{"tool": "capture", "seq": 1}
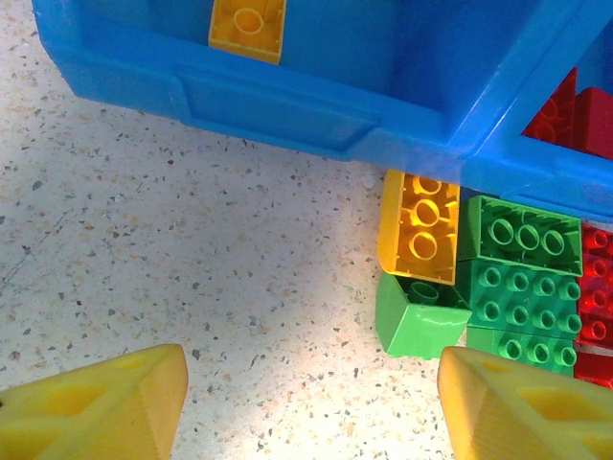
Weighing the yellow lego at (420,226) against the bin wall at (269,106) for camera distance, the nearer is the bin wall.
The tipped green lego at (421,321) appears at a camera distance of 16 centimeters.
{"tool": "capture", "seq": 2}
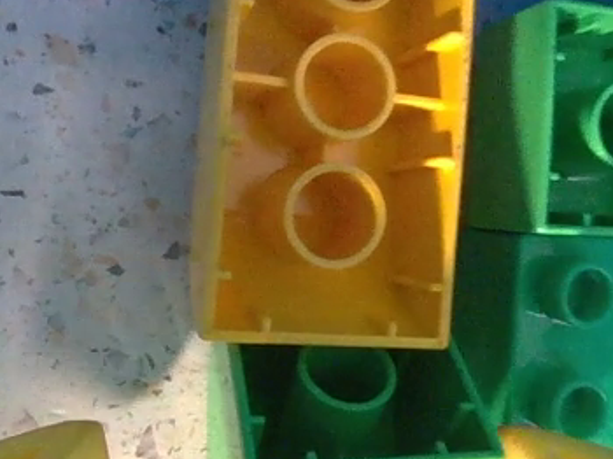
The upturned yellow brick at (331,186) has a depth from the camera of 9 centimeters.
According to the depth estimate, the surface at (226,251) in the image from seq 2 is 9 centimeters from the camera.
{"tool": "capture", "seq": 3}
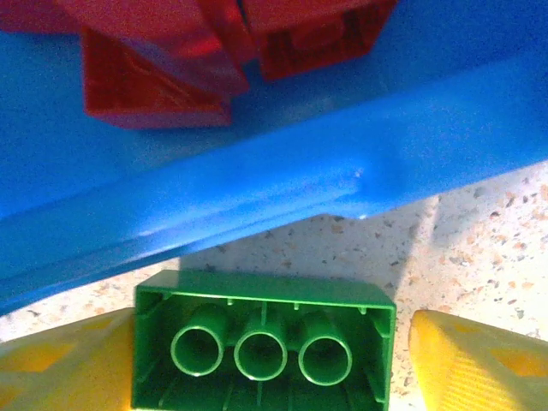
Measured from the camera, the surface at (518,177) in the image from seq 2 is 9 centimeters away.
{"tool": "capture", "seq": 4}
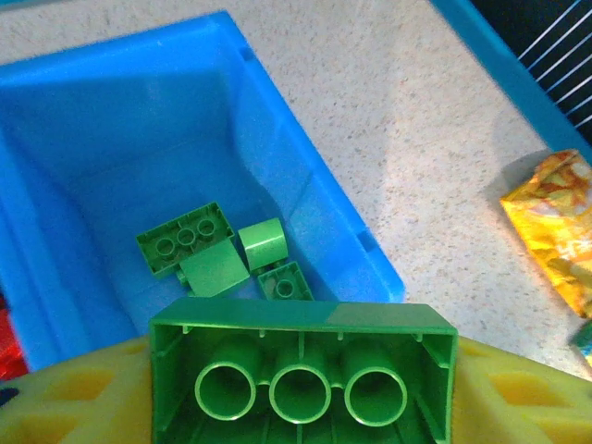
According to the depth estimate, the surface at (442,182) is 35 centimeters from the camera.
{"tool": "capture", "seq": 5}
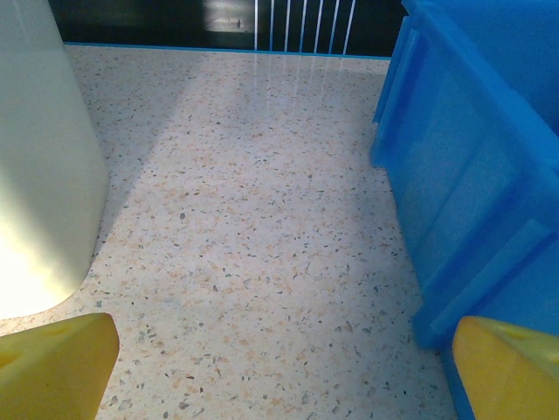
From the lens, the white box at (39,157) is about 15 centimeters away.
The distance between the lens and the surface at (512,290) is 12 centimeters.
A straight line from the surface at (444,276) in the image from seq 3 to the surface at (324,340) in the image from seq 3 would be 4 centimeters long.
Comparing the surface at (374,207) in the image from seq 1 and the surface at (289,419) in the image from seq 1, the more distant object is the surface at (374,207) in the image from seq 1.
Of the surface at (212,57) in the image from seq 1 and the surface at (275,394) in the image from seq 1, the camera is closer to the surface at (212,57) in the image from seq 1.
